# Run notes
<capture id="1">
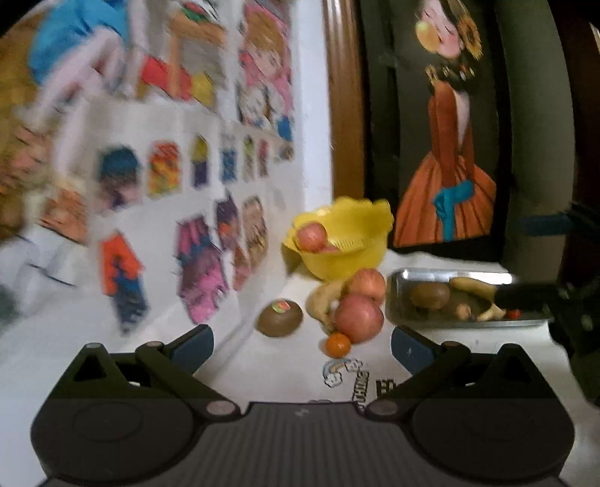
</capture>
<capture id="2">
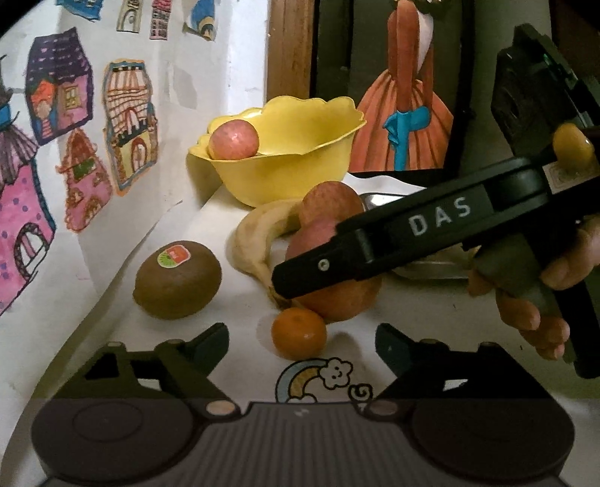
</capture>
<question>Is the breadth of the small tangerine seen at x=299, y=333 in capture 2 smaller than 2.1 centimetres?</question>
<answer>no</answer>
